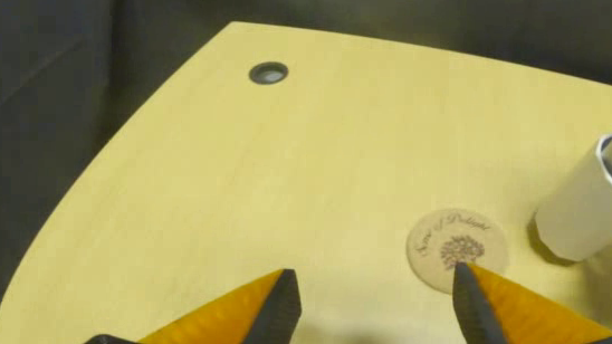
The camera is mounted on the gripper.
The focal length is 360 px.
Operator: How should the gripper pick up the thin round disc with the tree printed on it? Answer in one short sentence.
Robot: Grip it gently by opposite edges, keeping the fingertips low to the table.
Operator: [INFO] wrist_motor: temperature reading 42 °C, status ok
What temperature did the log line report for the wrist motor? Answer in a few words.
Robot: 42 °C
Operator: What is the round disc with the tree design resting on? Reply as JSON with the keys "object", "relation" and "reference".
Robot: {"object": "round disc with tree design", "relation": "on", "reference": "table"}
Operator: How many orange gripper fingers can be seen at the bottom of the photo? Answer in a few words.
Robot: Two orange fingers.
Operator: For this image, determine the depth of the coaster at pixel [457, 249]. Measure in cm.
Robot: Approximately 31.8cm.
Operator: Roughly how far is pixel [355, 127] from the coaster at pixel [457, 249] in the actual scene? Measure in cm.
Robot: Around 21.1cm.
